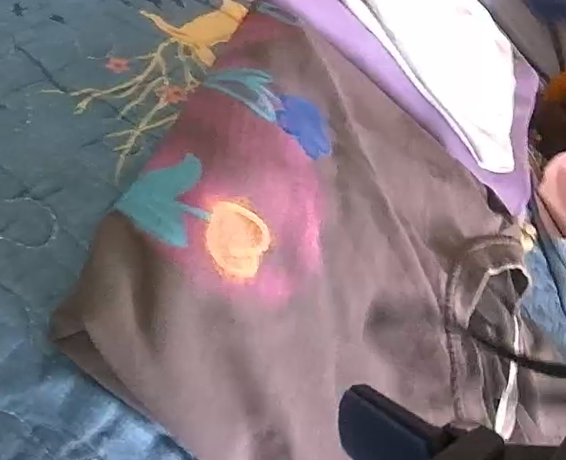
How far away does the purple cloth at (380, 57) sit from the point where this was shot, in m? 0.373 metres
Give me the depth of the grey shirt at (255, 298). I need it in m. 0.199 metres
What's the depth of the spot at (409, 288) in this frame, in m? 0.254 metres
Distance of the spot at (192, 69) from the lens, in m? 0.280 metres
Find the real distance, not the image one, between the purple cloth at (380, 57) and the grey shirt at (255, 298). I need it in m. 0.234 metres
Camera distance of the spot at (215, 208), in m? 0.199 metres
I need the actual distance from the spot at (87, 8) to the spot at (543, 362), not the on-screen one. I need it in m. 0.336 metres
